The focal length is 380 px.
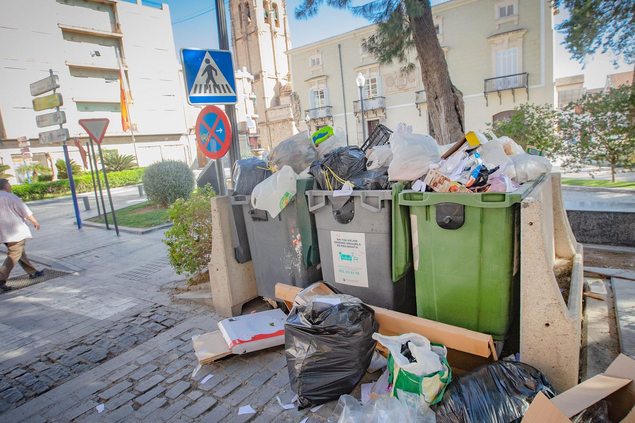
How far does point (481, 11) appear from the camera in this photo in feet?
82.4

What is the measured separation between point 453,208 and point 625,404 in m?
1.23

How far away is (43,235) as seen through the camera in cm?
965

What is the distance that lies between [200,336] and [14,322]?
9.02 feet

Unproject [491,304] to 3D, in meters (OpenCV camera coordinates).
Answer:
(1.06, 0.57, 2.36)

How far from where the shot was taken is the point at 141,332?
3.77 m

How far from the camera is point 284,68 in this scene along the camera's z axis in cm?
4512

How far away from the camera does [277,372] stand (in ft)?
9.27

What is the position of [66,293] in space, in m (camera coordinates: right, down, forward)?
(-3.47, 1.14, 5.25)

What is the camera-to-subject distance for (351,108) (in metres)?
31.5

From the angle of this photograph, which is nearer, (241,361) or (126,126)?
(241,361)

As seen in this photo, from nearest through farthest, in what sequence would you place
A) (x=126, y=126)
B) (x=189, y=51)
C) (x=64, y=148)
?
(x=189, y=51) → (x=64, y=148) → (x=126, y=126)

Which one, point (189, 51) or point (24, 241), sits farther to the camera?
point (24, 241)

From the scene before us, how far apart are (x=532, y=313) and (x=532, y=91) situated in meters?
26.6

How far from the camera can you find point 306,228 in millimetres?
3193

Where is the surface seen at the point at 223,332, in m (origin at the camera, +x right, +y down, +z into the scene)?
(-0.77, 1.00, 3.14)

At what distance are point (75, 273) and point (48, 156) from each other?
89.5ft

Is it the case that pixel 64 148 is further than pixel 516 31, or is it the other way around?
pixel 516 31

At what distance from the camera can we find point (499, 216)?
2.25m

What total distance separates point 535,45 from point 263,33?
28.7m

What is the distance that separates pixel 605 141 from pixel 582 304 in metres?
7.11

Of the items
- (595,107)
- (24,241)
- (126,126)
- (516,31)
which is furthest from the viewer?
(516,31)

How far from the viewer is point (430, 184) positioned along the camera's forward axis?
2.52 m
